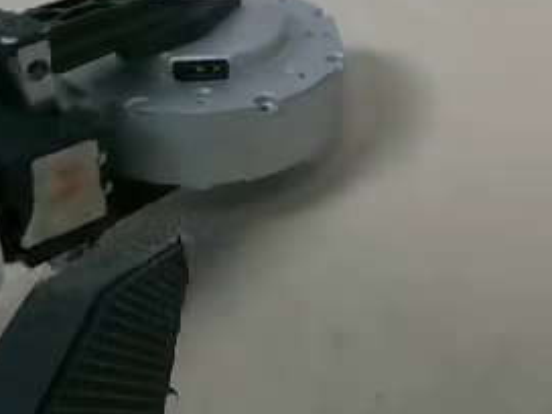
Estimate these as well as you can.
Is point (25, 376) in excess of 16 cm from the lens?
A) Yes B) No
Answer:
B
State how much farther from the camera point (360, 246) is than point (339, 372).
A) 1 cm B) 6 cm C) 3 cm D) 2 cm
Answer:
C
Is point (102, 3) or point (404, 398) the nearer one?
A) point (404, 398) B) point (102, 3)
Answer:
A
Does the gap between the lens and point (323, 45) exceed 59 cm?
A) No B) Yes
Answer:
A
